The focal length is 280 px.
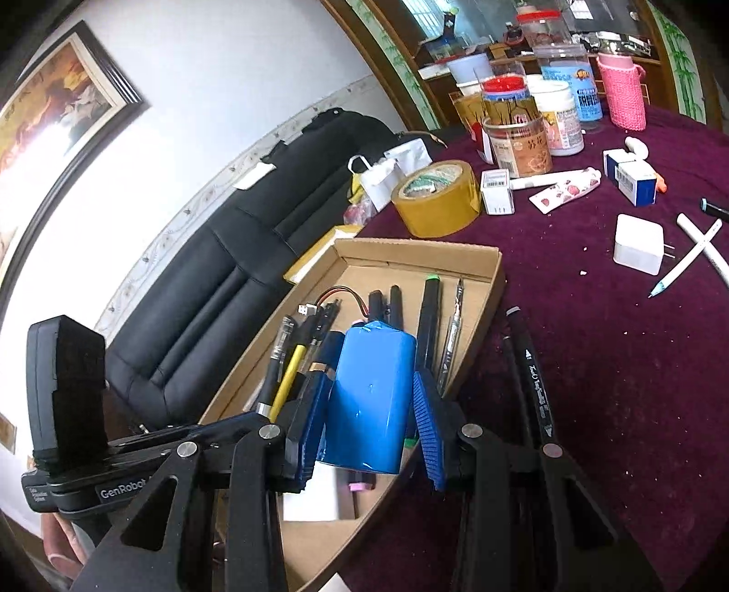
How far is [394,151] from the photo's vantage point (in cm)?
100.1

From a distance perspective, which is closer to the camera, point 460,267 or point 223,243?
point 460,267

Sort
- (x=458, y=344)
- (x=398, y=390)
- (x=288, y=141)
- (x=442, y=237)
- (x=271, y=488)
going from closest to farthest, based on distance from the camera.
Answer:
(x=271, y=488)
(x=398, y=390)
(x=458, y=344)
(x=442, y=237)
(x=288, y=141)

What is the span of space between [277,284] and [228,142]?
77.6 centimetres

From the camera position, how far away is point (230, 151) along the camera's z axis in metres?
1.079

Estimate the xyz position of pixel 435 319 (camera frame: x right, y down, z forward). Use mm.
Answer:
(54, 9, 214)

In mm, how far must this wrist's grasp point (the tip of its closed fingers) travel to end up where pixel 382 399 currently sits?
17

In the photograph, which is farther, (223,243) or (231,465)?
(223,243)

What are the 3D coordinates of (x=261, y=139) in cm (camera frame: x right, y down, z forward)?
(-52.6, -84.5, 114.7)

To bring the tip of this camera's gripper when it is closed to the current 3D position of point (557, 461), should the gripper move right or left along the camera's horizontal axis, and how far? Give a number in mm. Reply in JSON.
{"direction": "right", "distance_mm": 54}

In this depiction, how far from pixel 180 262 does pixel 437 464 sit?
46.60 inches

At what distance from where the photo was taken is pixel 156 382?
34.05 inches

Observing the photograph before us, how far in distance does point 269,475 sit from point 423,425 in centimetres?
5.4

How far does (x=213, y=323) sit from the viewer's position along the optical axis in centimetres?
97.8

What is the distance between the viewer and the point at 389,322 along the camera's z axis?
0.239 m

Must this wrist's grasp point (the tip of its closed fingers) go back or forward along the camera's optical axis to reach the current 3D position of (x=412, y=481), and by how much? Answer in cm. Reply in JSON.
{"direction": "forward", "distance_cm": 3.1}

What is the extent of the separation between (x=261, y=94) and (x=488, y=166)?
4.428 feet

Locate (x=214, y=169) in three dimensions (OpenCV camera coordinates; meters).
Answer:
(-0.713, -0.649, 1.058)

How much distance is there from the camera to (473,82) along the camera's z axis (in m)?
0.306

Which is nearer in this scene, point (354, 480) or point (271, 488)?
point (271, 488)

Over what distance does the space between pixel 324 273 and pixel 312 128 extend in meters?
1.250

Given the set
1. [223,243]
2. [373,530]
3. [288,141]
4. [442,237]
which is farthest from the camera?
[288,141]

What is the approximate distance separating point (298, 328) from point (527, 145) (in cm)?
34.2

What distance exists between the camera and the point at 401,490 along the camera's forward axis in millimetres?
152

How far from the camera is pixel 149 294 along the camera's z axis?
0.901 meters

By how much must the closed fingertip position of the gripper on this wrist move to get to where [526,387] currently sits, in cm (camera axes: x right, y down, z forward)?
(10.0, 1.4, 2.3)

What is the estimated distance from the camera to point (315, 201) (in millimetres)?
1134
